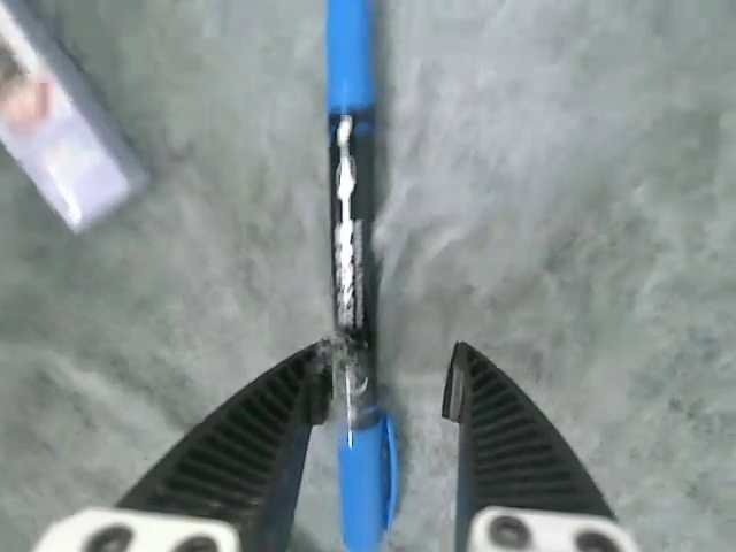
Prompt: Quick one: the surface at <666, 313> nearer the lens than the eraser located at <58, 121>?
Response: no

